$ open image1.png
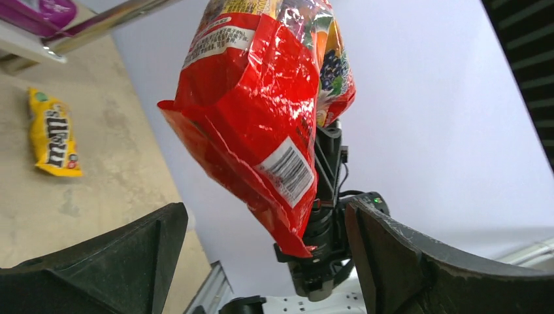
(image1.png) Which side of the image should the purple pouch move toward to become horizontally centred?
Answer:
right
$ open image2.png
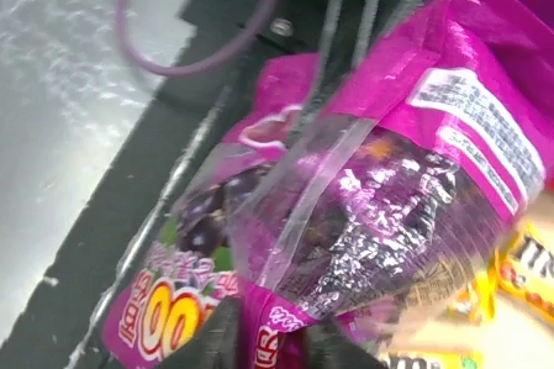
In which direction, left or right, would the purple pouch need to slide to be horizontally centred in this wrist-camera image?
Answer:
left
